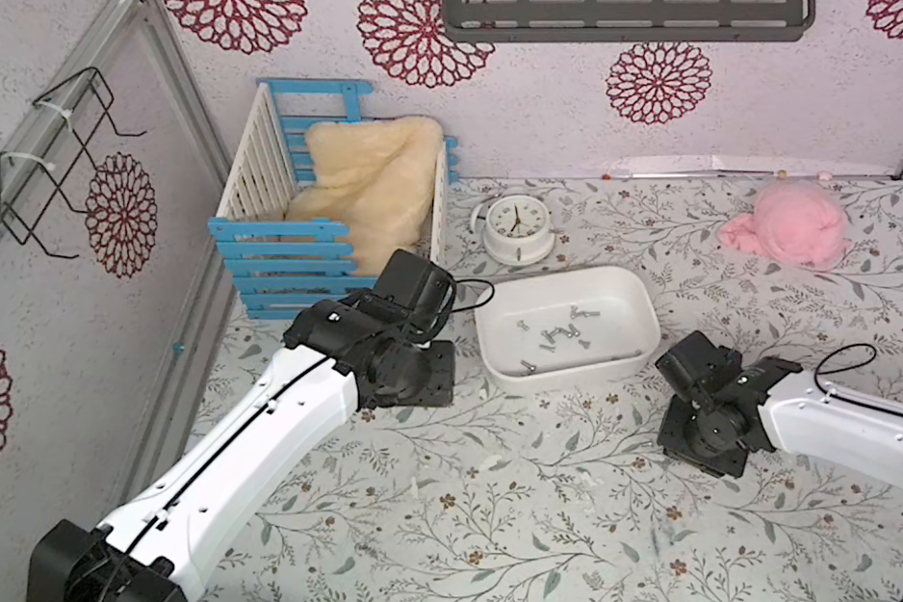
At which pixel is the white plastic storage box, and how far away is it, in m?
(536, 330), 1.042 m
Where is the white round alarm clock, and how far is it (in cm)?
(513, 228), 111.5 cm
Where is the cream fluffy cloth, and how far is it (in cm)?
(377, 177), 111.1 cm
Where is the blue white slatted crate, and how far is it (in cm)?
(273, 260), 110.4 cm
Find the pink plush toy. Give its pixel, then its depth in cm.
(797, 222), 107.3 cm
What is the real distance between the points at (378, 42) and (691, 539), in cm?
81.3
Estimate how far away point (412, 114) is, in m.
1.158
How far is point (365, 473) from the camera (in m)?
0.911
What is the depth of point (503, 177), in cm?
126.4
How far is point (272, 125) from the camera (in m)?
1.093
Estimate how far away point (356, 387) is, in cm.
55.0
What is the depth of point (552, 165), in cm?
126.8
